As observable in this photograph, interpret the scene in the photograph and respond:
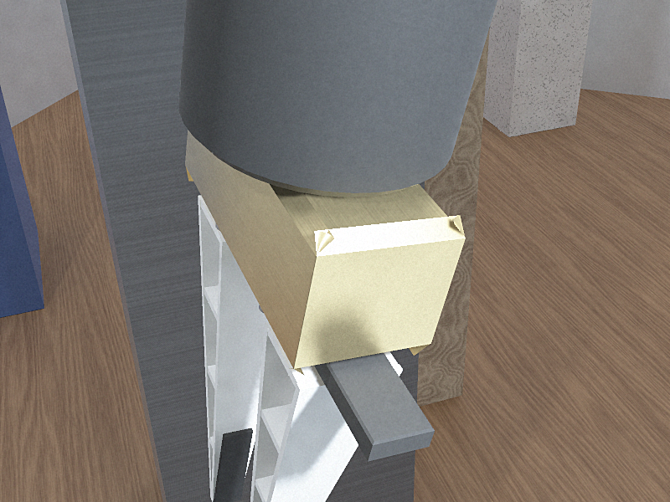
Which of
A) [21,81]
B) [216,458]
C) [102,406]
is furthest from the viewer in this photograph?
[21,81]

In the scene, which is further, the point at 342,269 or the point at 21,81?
the point at 21,81

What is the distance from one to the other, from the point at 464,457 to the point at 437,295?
4.134 ft

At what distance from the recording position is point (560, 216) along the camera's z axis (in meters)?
2.032

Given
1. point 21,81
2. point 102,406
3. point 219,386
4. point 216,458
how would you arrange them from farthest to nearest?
1. point 21,81
2. point 102,406
3. point 216,458
4. point 219,386

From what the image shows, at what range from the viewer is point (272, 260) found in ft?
0.590

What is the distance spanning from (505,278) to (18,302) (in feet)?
3.409

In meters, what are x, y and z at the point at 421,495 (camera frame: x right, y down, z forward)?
(0.137, 0.388, 1.314)

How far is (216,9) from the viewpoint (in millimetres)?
155

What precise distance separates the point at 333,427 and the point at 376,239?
0.061m

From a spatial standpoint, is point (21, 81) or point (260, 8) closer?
point (260, 8)

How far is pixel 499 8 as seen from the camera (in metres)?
2.316

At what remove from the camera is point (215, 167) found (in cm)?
20.9

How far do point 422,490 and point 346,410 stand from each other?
47.45 inches

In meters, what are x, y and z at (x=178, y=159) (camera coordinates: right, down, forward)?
(-0.125, -0.073, 0.662)

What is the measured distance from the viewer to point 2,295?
1.714 m

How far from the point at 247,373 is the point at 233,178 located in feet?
0.274

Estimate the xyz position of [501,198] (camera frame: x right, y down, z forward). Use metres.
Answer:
(0.423, -0.133, 2.114)

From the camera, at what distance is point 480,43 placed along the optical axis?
166 millimetres

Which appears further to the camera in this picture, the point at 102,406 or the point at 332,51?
the point at 102,406

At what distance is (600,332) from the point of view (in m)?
1.648

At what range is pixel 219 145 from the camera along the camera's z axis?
0.168 m

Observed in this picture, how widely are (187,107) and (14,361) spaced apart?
1.585m
